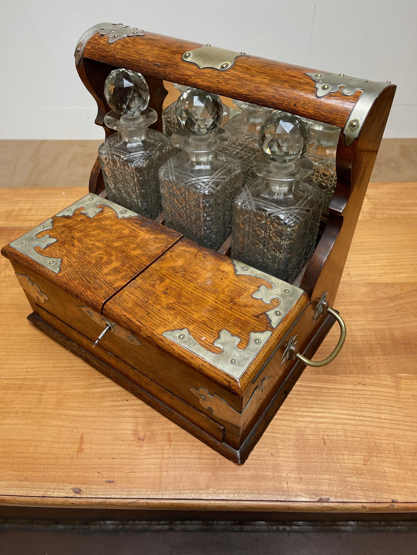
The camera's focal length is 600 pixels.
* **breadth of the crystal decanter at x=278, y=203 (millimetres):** 84
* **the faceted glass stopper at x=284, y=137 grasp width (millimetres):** 50
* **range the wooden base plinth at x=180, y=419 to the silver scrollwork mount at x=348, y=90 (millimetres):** 376
